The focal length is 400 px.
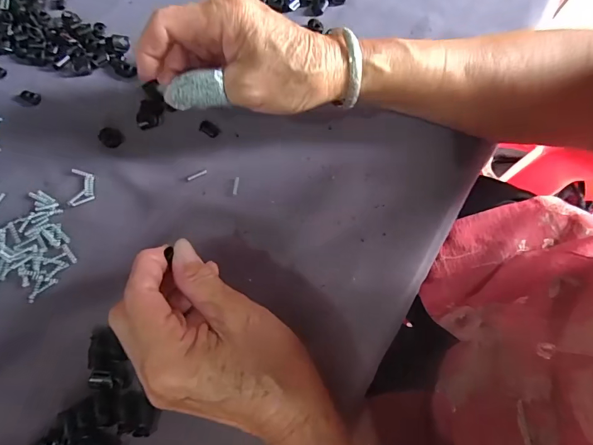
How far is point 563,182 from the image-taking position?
1.372 ft

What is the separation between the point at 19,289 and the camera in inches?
10.51

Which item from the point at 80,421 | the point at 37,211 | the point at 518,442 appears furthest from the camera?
the point at 37,211

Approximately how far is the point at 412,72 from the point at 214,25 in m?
0.131

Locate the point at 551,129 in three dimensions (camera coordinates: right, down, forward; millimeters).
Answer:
(187, -68, 295)

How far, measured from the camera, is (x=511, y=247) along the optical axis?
1.283 feet

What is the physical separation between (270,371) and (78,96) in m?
0.272

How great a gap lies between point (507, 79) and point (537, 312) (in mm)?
159

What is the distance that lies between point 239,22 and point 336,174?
125 mm

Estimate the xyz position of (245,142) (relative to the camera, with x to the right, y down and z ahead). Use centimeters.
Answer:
(-4.1, -6.4, 32.1)

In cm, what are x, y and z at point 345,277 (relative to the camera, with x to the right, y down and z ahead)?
(3.4, 3.8, 28.2)

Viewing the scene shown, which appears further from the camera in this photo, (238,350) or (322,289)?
(322,289)

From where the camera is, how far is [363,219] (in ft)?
0.977

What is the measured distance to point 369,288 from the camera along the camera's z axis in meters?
0.282

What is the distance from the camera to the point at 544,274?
30.6cm

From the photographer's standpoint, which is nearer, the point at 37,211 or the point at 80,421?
the point at 80,421

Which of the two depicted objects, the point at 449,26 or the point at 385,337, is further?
the point at 449,26

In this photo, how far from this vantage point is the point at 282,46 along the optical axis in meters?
0.246

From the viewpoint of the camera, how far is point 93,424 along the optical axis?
0.770ft

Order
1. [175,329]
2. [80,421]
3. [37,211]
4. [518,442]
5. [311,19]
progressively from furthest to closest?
[311,19]
[37,211]
[518,442]
[80,421]
[175,329]

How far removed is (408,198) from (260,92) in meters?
0.133

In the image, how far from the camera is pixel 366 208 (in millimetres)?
301

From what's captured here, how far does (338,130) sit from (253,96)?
0.092 m
